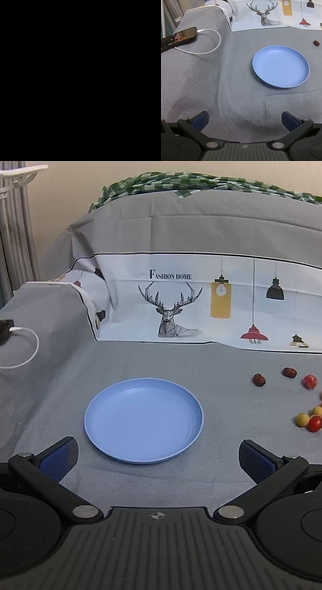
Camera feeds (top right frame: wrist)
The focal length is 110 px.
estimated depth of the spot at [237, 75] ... 38.0 cm
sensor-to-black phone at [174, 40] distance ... 27.1 cm
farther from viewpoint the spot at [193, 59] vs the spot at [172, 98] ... the spot at [193, 59]
